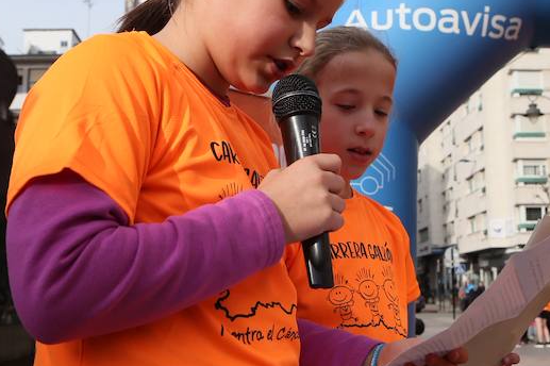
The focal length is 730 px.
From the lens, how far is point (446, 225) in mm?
61498

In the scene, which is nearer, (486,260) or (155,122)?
(155,122)

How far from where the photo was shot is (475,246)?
50.4m

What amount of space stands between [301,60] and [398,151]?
278 centimetres

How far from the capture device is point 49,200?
100 cm

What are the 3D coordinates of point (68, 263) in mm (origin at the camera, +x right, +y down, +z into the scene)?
(-272, 106, 970)

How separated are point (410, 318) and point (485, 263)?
159 feet

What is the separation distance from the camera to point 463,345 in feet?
4.33

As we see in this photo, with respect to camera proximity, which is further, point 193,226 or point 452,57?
point 452,57

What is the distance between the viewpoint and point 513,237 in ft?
147

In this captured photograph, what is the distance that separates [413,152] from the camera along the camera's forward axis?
165 inches

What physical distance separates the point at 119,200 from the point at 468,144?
53.7 m

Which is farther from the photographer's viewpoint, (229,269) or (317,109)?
(317,109)

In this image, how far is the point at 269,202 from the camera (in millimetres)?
1126

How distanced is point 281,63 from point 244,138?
17 cm

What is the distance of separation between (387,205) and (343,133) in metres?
1.75

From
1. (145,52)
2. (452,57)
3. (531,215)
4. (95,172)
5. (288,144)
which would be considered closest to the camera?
(95,172)

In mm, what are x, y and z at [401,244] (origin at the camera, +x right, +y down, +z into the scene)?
(423, 204, 2442)

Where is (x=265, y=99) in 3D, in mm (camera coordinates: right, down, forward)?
(-29, -251, 2194)

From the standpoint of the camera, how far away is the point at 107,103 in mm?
1086

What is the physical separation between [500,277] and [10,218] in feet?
2.73

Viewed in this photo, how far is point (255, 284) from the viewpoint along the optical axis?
1.22 metres

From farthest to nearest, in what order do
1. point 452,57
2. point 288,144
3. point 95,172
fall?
point 452,57
point 288,144
point 95,172
